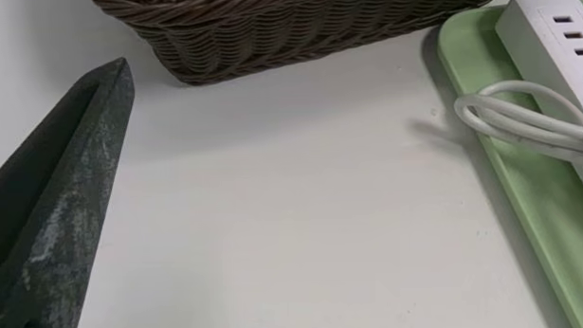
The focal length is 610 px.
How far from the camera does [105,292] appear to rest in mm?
306

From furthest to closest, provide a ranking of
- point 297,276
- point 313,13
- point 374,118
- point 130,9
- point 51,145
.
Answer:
point 374,118 > point 313,13 > point 297,276 > point 130,9 > point 51,145

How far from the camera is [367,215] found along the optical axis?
0.330m

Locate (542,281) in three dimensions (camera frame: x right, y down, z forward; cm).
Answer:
(12.7, 5.9, 31.2)

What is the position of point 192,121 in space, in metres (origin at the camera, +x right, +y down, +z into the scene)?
(-0.058, -0.025, 0.362)

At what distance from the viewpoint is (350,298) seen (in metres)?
0.306

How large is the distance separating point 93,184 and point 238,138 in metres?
0.256

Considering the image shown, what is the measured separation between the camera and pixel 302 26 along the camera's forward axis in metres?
0.345

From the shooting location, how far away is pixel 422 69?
1.272 feet

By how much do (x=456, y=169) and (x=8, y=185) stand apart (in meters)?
0.292

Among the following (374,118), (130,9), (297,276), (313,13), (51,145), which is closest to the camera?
(51,145)

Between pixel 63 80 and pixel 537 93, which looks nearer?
pixel 537 93

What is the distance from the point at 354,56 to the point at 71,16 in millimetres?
192

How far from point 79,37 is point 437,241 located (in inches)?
10.23

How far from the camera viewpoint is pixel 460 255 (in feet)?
1.045

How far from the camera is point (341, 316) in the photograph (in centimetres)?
30.1

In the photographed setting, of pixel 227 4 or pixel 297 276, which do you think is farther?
pixel 297 276

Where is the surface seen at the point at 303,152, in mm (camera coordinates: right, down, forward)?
(7, -7, 352)

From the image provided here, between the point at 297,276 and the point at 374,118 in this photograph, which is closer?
the point at 297,276

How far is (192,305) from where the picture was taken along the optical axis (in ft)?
0.995

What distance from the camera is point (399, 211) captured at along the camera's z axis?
0.332 m

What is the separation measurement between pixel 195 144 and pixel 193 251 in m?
0.066

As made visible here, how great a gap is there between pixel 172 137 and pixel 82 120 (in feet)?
0.847
